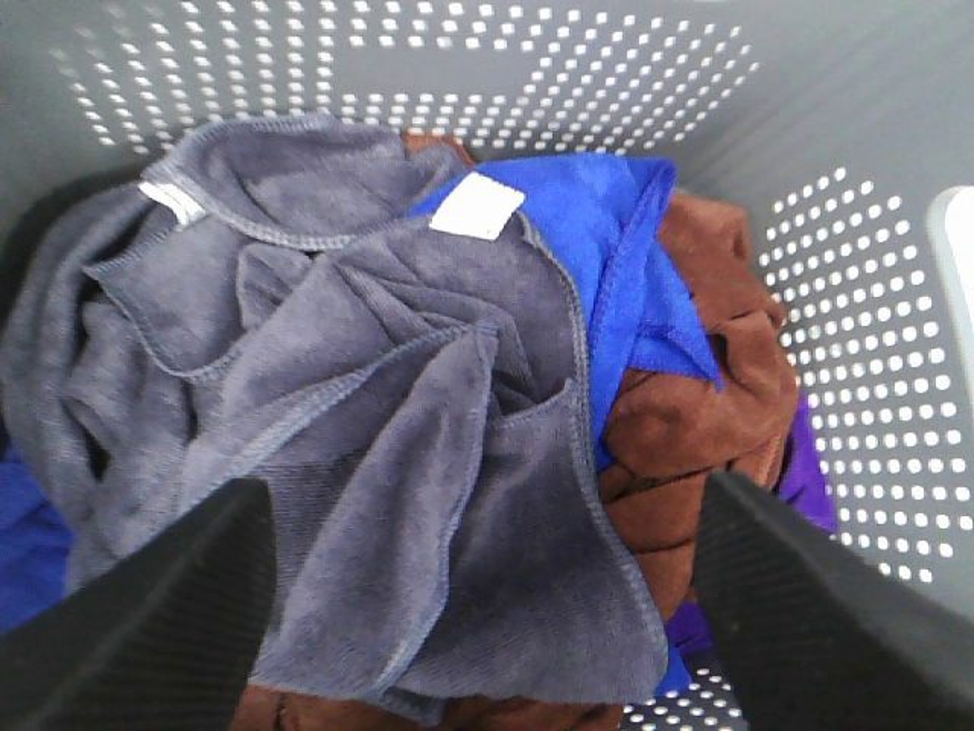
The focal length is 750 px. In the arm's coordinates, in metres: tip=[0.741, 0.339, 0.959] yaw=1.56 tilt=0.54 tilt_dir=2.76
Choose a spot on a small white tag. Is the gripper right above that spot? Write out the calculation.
Small white tag: at (481, 204)
Where the gripper would land: (392, 482)
Offset right in the image ≈ 0.035 m
Offset up in the image ≈ 0.104 m
Image right, in the arm's axes = (cos(yaw), sin(yaw)) = (cos(1.56), sin(1.56)) = (0.011, 1.000)
Image up, in the arm's axes = (-sin(yaw), cos(yaw)) = (-1.000, 0.011)
Move = offset right · image right + offset up · image up = 0.035 · (0.011, 1.000) + 0.104 · (-1.000, 0.011) = (-0.104, 0.036) m
Goal = tip + move = (0.741, 0.339) + (-0.104, 0.036) = (0.637, 0.375) m
Length of the move = √((-0.104)² + 0.036²) = 0.110 m
Lined up (within 0.02 m)? 0.110 ≥ 0.02, so no
